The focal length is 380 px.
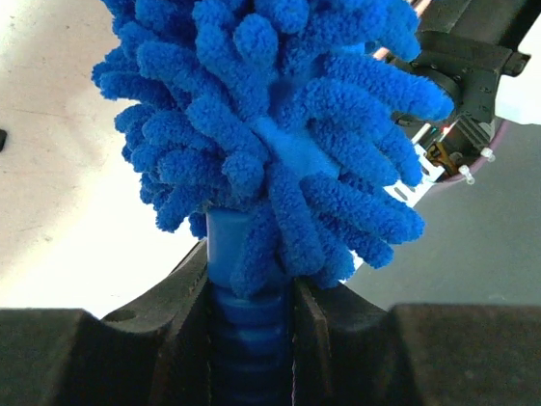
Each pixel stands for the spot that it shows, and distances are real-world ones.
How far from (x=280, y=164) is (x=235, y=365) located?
52 millimetres

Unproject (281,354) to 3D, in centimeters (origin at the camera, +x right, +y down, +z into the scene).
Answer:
(0.3, 3.9, 9.9)

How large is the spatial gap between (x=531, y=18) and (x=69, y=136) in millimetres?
342

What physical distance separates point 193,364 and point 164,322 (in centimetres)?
1.4

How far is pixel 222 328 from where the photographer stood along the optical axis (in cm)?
9.7

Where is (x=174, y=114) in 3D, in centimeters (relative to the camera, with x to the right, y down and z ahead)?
(-2.4, -2.2, 9.1)

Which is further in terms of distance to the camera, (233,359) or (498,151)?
(498,151)

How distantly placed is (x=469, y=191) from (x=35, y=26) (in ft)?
1.398

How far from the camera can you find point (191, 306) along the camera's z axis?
0.080 metres

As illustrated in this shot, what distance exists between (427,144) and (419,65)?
14.7 cm

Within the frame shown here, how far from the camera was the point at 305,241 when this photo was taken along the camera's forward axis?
88mm

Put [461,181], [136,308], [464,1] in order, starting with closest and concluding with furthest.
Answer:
[136,308] < [464,1] < [461,181]

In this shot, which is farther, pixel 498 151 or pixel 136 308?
pixel 498 151

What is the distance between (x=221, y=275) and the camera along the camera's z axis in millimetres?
98

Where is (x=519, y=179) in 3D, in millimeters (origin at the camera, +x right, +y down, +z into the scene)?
(249, -23, 386)

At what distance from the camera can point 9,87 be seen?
1.025 ft

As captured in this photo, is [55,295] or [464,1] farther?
[55,295]

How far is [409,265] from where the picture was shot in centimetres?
38.1

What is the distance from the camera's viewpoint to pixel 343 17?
78 mm

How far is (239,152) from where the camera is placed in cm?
8.6

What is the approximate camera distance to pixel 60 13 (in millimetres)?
311

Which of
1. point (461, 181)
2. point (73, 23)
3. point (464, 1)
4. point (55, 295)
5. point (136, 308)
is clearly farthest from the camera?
point (461, 181)
